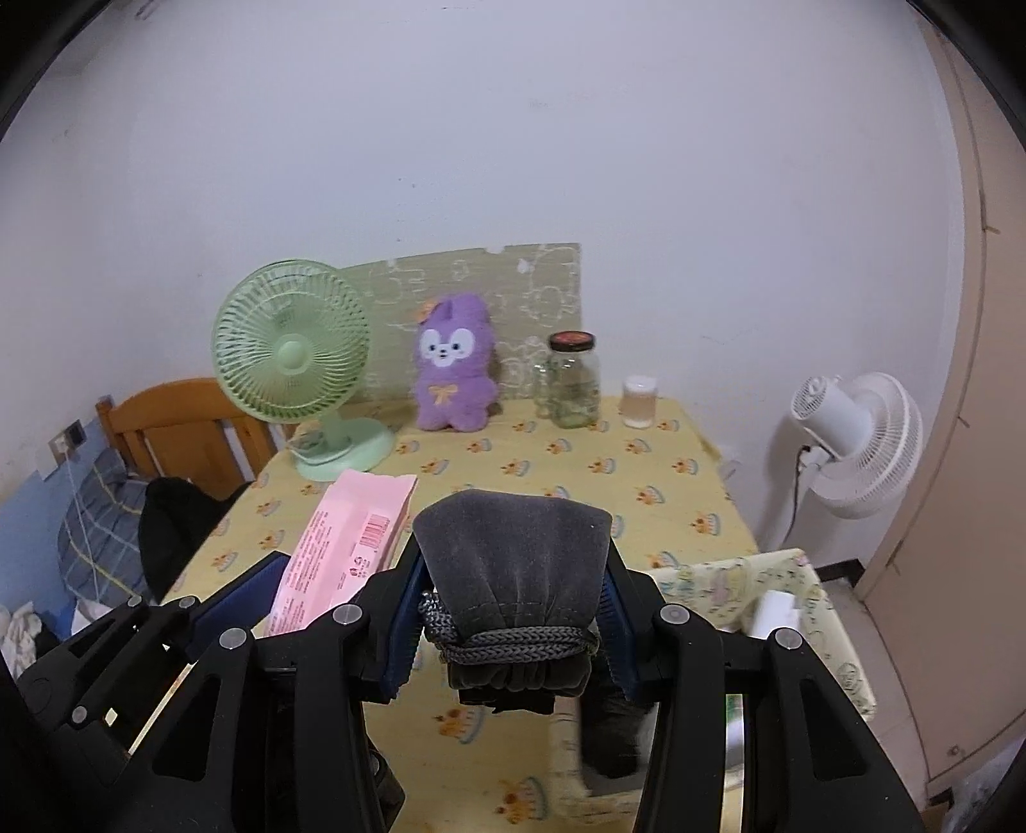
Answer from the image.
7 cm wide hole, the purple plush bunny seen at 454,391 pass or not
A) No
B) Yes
A

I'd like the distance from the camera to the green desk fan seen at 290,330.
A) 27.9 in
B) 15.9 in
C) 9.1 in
B

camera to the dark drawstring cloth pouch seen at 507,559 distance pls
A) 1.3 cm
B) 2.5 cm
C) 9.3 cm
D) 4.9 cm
C

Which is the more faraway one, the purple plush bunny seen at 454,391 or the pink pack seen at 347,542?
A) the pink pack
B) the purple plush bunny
B

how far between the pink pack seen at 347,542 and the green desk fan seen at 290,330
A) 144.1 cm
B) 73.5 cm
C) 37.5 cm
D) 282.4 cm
C

